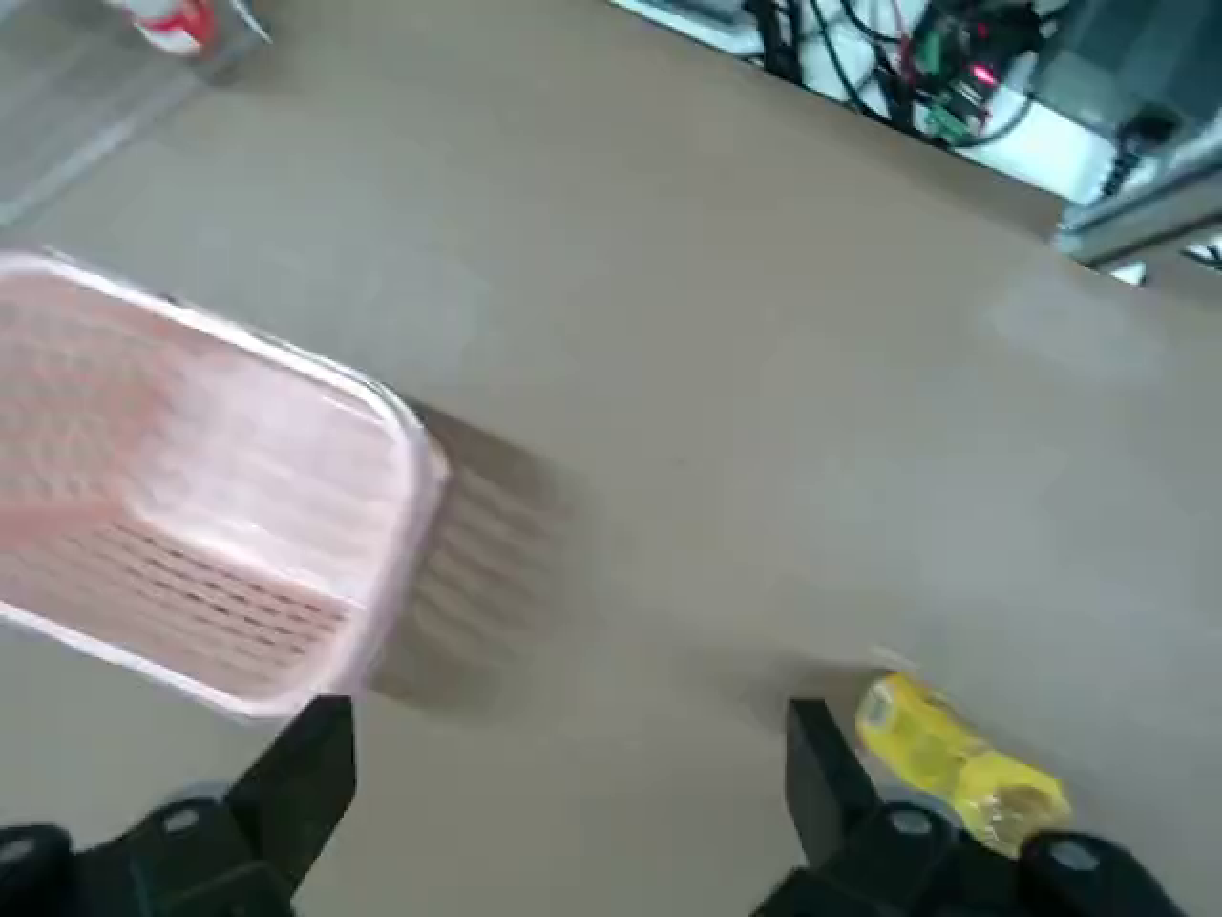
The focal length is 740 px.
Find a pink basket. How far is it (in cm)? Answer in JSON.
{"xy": [218, 497], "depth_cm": 56.6}
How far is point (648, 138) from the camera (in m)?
0.563
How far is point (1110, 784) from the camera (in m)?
0.574
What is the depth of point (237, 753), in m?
0.576
